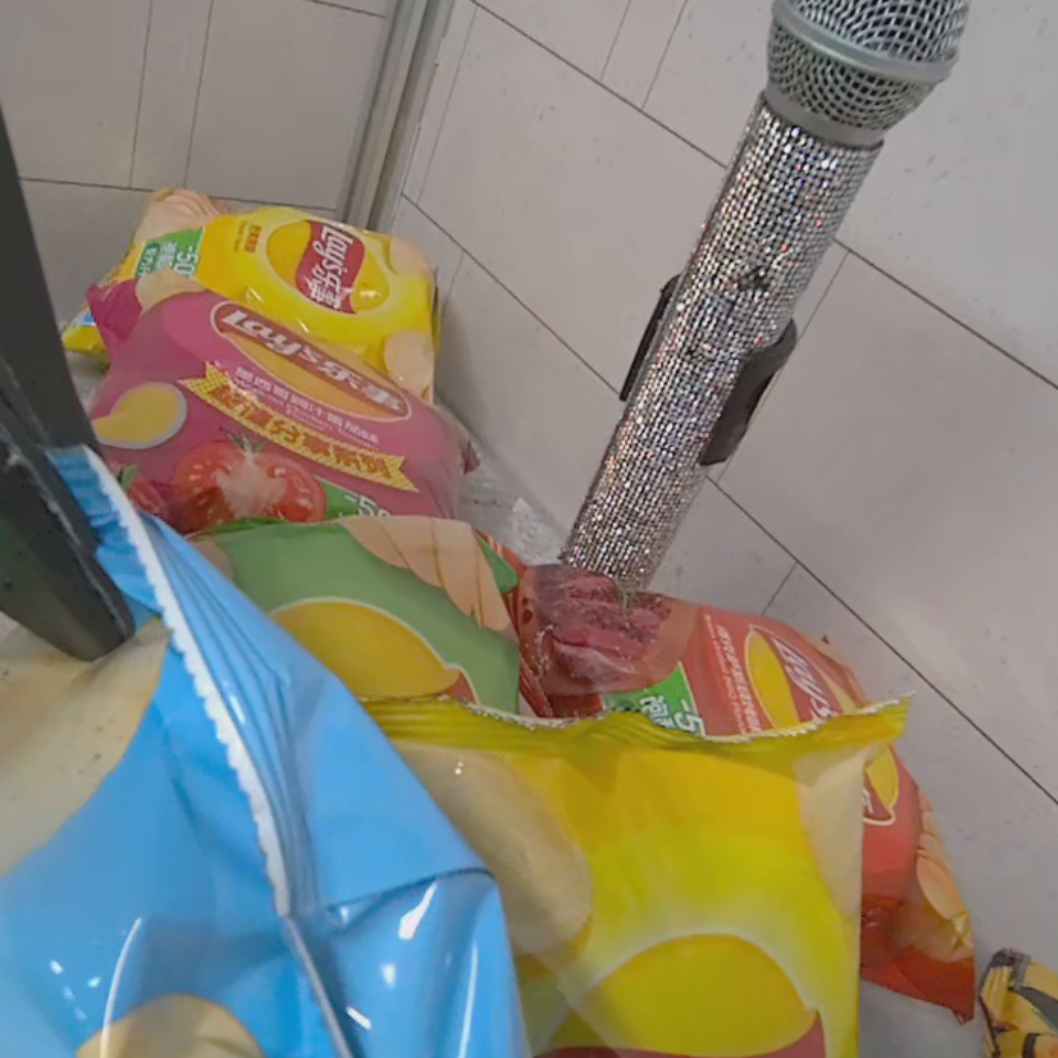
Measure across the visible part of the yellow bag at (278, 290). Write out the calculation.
Actual span ≈ 18.2 cm
Edges: (114, 269), (436, 311)
Span in the image = √((436 - 114)² + (311 - 269)²) = 325 px
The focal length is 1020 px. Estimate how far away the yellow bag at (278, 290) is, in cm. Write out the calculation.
Depth = focal length · actual span / span in the image = 1020 · 18.2 / 325 = 57.1 cm
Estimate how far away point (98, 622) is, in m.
0.141
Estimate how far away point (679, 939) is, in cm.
18.9
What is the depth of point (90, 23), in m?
0.595
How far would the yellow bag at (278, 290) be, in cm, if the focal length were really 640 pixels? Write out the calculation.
Depth = focal length · actual span / span in the image = 640 · 18.2 / 325 = 35.8 cm
